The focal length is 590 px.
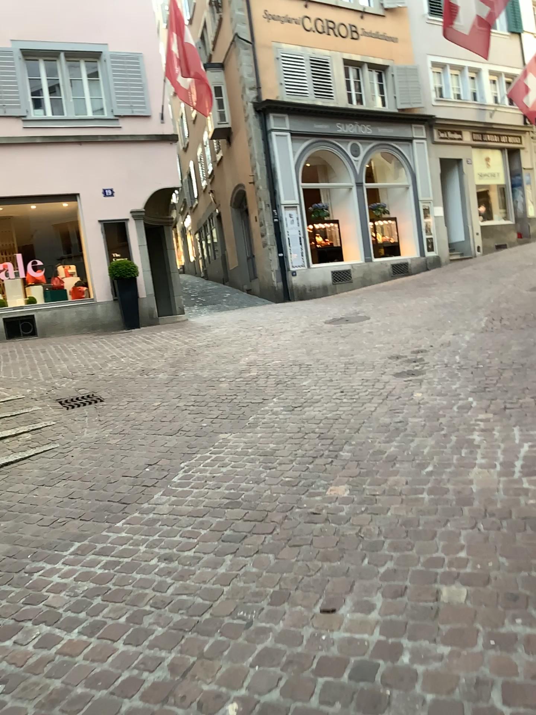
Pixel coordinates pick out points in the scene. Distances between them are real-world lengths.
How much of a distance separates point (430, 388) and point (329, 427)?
1.12 meters

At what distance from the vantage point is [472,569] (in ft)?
7.12

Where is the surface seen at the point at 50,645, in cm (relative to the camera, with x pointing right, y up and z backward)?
(-78, -107, -215)

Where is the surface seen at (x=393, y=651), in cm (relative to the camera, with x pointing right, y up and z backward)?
(39, -92, -182)

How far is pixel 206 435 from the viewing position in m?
4.46

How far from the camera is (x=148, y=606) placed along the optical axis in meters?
2.31

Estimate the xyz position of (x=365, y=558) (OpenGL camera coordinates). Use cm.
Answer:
(40, -84, -238)

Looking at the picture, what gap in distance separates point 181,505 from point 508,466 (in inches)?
67.8

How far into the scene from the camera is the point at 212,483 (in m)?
3.49

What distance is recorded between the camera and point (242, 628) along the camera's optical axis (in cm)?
206

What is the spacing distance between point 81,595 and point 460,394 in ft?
10.4

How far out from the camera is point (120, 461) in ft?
13.5

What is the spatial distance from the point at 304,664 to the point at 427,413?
2637mm

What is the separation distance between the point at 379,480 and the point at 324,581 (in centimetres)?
96

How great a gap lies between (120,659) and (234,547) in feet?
2.49

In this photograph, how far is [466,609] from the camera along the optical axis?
1.96 m

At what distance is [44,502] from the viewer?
3.51 metres

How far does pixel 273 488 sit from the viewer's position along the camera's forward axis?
10.7 feet
